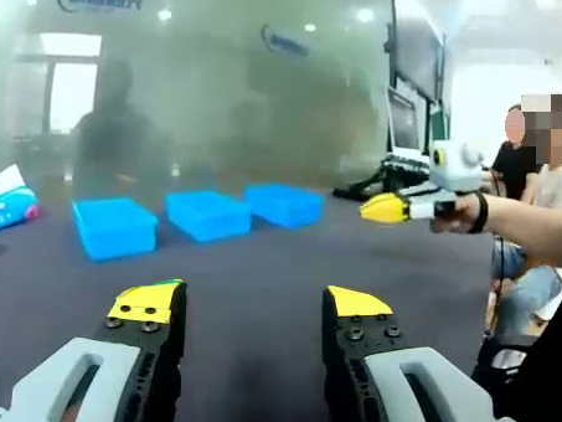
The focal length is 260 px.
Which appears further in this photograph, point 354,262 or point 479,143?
point 354,262

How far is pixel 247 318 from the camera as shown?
258mm

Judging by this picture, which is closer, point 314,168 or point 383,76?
point 314,168

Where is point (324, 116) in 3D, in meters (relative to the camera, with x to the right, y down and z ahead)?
(0.180, -0.377, 1.003)

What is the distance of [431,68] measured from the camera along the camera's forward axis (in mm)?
879

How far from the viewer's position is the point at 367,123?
1.252 meters

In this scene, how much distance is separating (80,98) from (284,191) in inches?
22.44

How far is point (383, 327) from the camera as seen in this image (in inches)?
3.15

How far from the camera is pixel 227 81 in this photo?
2.239 ft

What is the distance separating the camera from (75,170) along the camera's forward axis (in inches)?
18.38

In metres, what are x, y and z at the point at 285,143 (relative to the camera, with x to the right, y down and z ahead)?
(0.019, -0.235, 0.899)

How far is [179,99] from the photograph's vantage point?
1.979 ft

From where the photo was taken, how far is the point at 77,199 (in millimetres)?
487

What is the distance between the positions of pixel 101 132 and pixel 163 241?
12.69 inches

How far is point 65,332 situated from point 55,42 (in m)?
0.600

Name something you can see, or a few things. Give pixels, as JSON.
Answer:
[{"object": "big frosted glass wall", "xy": [201, 50]}]

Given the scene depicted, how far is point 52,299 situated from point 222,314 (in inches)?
7.87

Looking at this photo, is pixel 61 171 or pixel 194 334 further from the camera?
pixel 61 171
